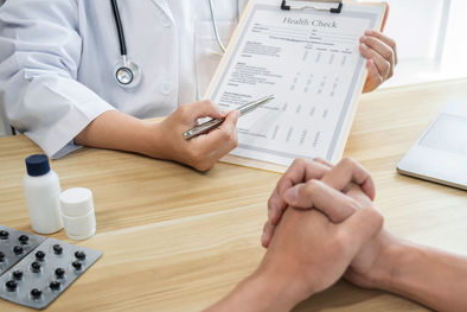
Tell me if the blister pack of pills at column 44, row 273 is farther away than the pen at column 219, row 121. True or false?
False
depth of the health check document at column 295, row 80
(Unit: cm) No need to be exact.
101 cm
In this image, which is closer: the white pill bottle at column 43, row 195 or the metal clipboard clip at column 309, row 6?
The white pill bottle
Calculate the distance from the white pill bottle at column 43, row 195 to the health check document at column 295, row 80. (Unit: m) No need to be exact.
0.39 m
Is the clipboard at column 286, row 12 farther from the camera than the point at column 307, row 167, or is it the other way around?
The clipboard at column 286, row 12
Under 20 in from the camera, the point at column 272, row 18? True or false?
False
